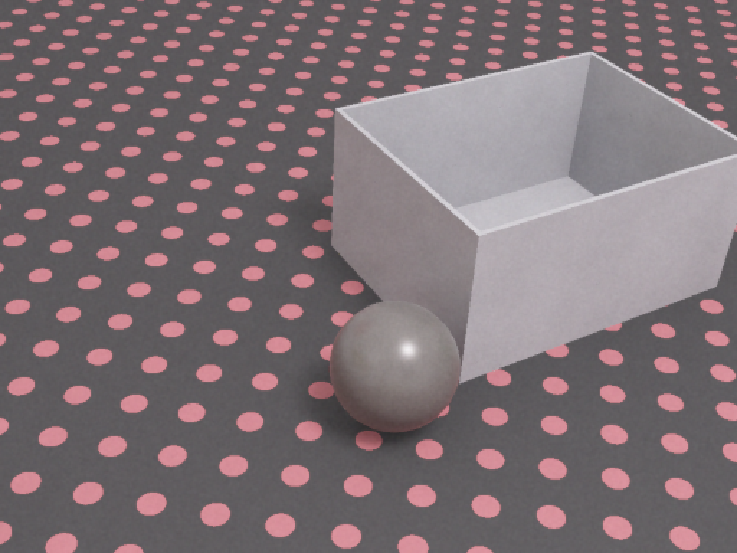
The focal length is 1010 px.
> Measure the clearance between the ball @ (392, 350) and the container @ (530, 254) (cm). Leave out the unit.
0.8
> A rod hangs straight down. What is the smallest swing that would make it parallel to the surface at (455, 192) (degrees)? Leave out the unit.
0
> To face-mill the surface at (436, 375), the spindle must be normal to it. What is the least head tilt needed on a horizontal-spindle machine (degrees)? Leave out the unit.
26
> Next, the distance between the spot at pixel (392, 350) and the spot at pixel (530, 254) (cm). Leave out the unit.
5.8
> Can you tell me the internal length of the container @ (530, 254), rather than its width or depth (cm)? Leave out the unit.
11.4
